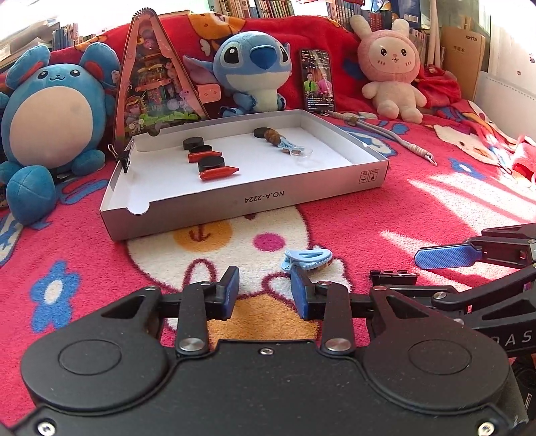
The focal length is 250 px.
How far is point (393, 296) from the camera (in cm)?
8.8
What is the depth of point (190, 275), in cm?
17.5
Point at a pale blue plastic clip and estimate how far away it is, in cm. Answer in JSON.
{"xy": [290, 145], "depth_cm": 33.8}
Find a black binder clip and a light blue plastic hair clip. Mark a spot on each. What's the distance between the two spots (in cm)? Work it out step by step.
Black binder clip: at (123, 155), depth ≈ 27.6 cm
Light blue plastic hair clip: at (307, 259), depth ≈ 17.5 cm
Gap across the image ≈ 23.6 cm
Depth gap = 27.6 - 17.5 = 10.1 cm
Total distance = √(gap across the image² + depth gap²) = √(23.6² + 10.1²) = 25.7 cm
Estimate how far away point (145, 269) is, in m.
0.178
